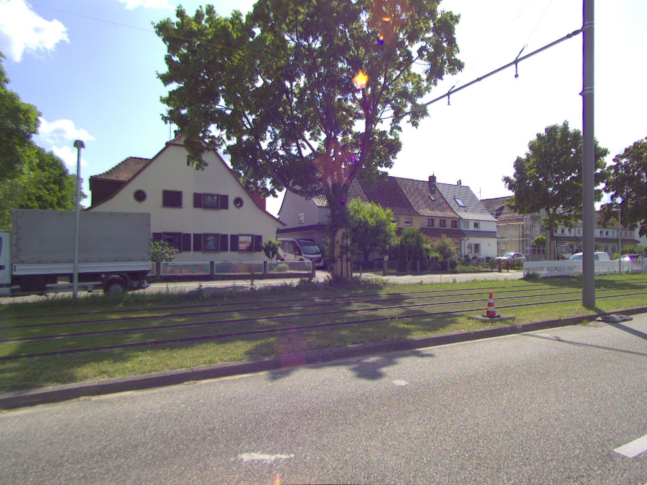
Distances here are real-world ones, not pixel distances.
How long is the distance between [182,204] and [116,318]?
1969 cm

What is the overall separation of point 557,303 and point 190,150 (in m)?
14.5

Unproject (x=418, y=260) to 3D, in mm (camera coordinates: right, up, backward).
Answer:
(7327, -1379, -30617)

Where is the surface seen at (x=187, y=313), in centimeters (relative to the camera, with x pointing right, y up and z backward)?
(-332, -168, -975)

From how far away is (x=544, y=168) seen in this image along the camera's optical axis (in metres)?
25.3

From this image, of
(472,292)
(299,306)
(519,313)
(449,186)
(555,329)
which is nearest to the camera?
(555,329)

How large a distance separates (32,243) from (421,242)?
27.2 meters

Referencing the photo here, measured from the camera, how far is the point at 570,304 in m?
10.7

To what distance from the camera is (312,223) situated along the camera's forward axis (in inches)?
1484

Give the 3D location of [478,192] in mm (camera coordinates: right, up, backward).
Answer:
(24297, 7408, -61757)

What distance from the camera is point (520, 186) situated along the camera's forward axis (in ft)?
83.3

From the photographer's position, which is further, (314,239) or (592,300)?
(314,239)

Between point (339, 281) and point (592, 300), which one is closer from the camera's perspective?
point (592, 300)

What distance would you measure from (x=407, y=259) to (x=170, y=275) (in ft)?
66.4

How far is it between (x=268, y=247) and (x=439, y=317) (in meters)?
21.4

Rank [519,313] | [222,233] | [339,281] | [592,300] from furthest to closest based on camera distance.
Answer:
1. [222,233]
2. [339,281]
3. [592,300]
4. [519,313]

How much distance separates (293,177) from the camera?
56.7 ft

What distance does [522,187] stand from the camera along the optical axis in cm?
2536

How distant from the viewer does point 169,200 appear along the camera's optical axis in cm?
2712

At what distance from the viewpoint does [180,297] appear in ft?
40.7

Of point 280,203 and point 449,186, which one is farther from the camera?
point 449,186

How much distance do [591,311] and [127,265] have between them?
13.6 meters

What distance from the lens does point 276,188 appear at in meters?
23.2
